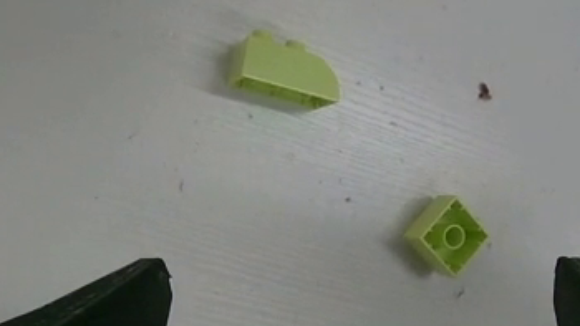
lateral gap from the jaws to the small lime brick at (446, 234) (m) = right 0.04
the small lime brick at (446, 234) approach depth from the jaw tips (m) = 0.13
